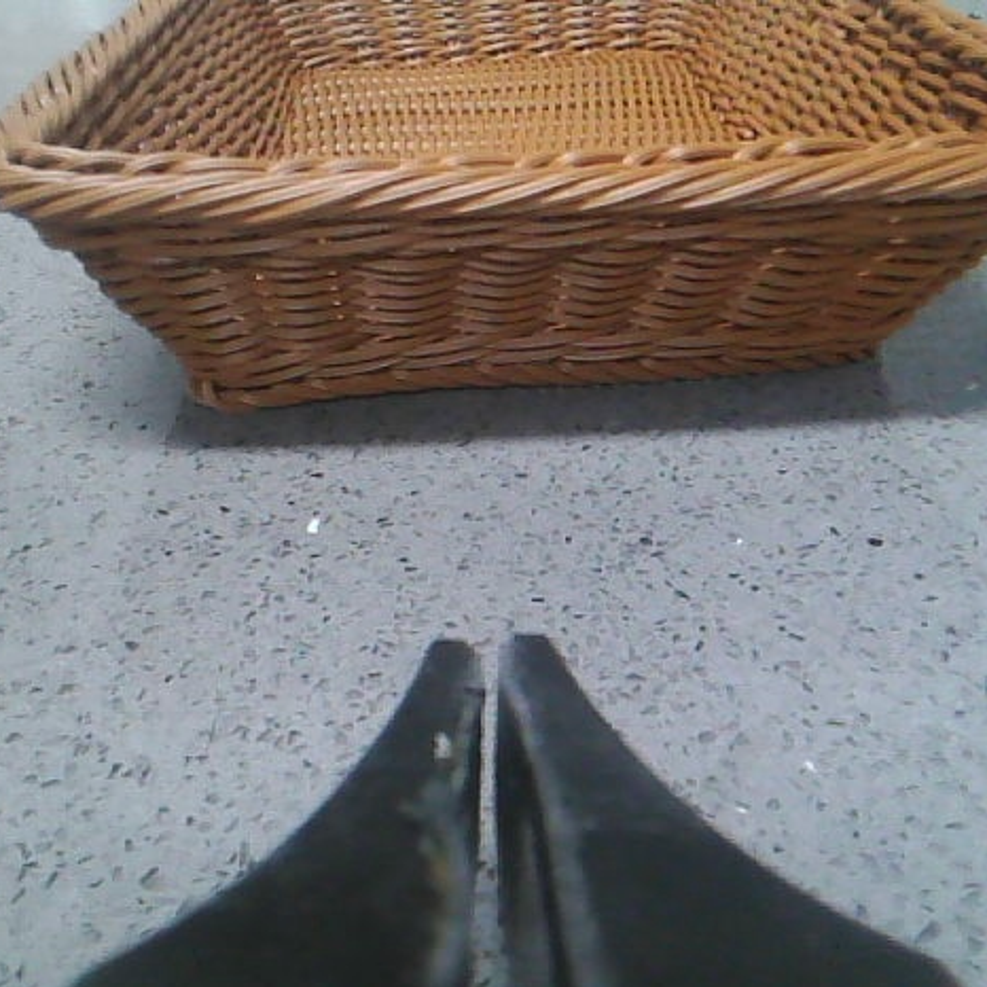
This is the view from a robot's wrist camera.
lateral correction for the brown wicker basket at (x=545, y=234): right
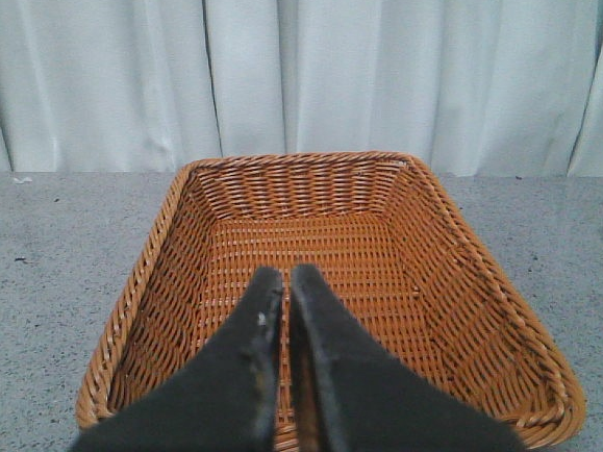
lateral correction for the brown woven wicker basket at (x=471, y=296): right
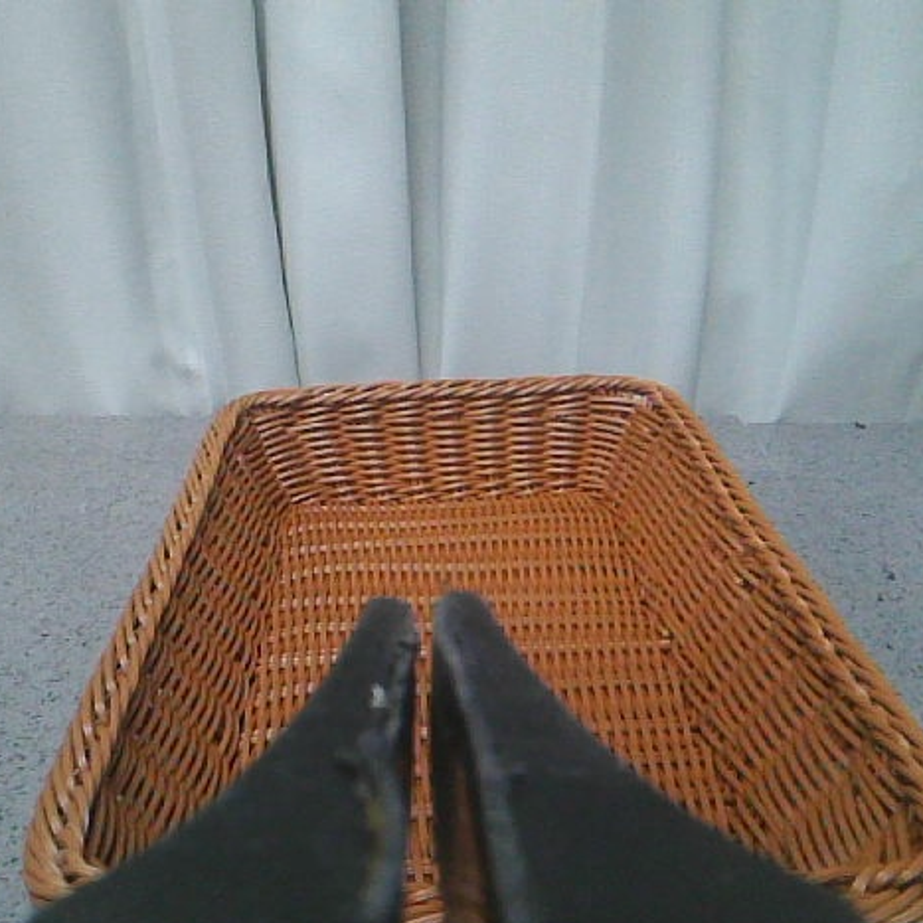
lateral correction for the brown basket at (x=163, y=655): left
